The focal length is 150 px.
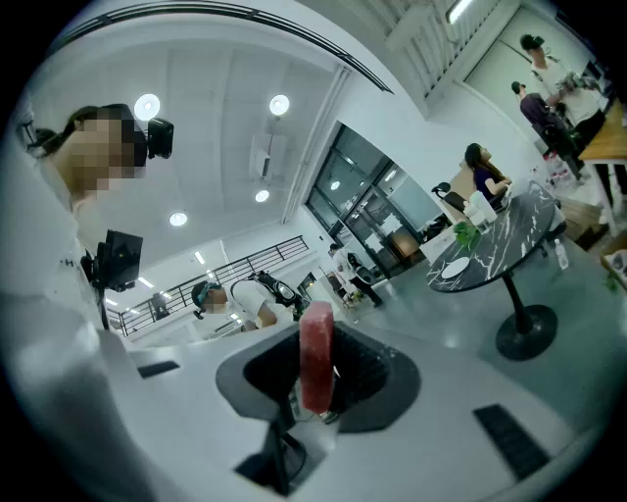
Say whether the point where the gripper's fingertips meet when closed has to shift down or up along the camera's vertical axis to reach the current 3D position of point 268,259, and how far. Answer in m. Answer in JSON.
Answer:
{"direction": "down", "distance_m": 0.356}

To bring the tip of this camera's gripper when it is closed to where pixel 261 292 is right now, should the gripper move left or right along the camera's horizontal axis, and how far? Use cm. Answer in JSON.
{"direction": "left", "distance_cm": 41.3}

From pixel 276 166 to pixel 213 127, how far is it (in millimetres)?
2350

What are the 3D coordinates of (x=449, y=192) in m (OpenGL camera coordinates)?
(1.478, 0.631, -1.277)

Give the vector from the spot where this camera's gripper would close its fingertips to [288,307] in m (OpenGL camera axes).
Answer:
(-0.224, -0.411, -1.004)

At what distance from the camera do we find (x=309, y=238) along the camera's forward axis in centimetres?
637.6

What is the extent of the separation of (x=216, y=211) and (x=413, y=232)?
6787 millimetres

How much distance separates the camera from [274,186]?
18.082ft

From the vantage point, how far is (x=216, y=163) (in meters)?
3.73

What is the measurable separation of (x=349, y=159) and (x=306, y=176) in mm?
1744

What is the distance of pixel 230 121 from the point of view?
116.93 inches

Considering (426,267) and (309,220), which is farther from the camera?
(309,220)

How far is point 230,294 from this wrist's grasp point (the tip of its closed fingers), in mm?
1126

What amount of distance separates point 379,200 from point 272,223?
4758mm

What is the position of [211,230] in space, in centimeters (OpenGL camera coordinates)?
(-448.6, 75.1, -541.7)

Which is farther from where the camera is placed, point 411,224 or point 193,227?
point 193,227

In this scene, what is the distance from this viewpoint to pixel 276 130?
3.95 m

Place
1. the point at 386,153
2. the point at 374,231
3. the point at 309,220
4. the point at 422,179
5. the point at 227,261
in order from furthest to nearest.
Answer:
the point at 309,220 > the point at 227,261 > the point at 374,231 > the point at 386,153 > the point at 422,179

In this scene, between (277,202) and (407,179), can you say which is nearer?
(407,179)

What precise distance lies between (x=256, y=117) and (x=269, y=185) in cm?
249.8

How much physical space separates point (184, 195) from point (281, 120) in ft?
13.07

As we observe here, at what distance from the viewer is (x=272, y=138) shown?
370.5cm

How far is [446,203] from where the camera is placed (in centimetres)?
244.4

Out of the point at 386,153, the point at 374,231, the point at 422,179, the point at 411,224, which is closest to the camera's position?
the point at 422,179

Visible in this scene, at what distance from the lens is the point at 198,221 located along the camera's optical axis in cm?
477.6

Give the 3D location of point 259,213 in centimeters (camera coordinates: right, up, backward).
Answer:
(-264.7, 160.5, -632.3)

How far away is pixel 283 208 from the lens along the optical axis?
21.909 ft
